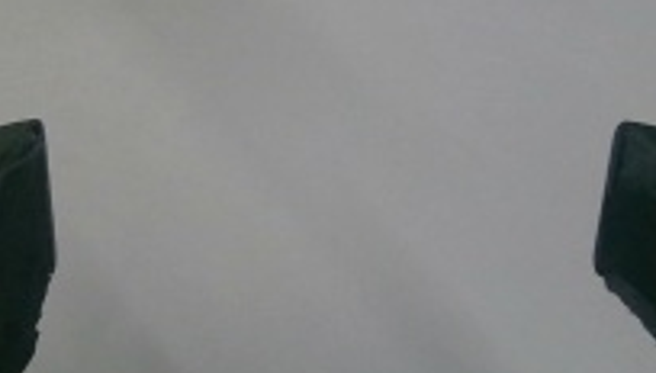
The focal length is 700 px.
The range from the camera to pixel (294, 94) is 21 cm.
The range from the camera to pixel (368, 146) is 21 cm.
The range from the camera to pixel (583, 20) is 29 cm.
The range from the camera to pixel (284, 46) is 22 cm.
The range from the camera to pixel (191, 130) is 19 cm.
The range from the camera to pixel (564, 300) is 20 cm.
